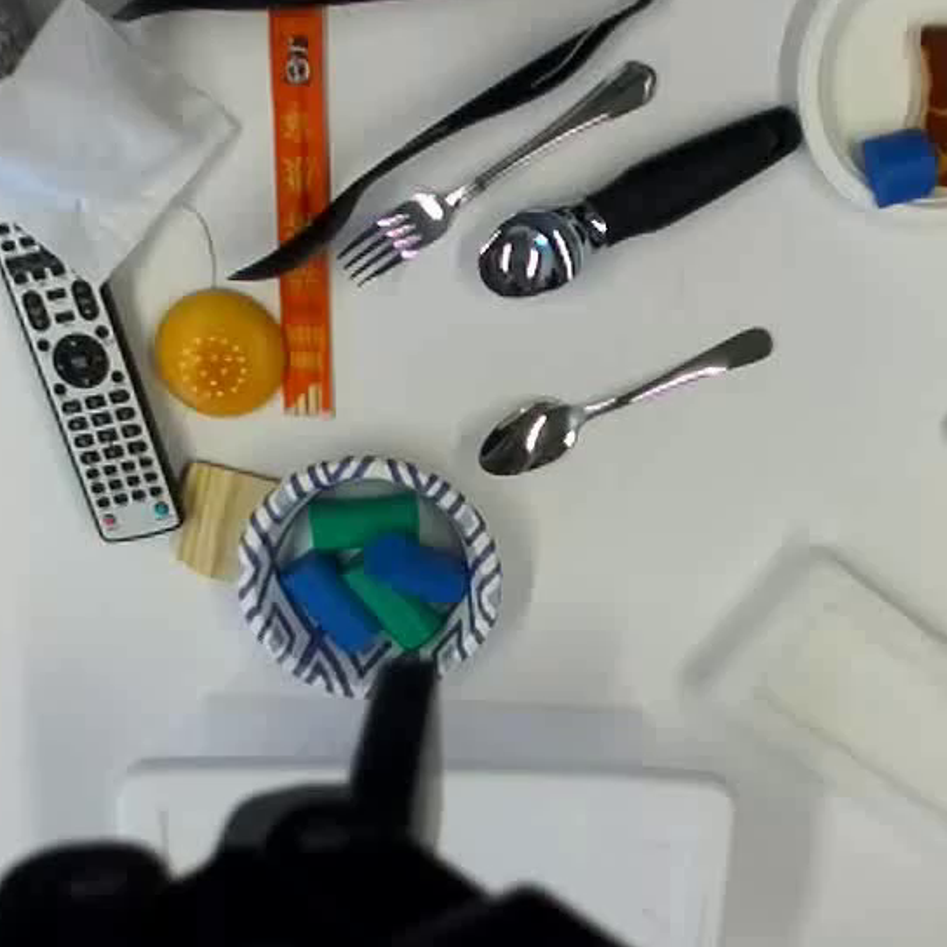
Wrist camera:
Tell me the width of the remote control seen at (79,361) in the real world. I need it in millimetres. Approximately 48 mm.
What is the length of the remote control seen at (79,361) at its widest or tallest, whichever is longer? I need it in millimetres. About 169 mm.
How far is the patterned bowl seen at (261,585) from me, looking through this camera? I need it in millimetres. Its depth is about 756 mm.
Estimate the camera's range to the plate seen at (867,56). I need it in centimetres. 65.9 cm, roughly.
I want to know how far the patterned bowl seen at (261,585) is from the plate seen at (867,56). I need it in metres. roughly 0.443 m
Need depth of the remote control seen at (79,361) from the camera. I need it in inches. About 27.3 in.
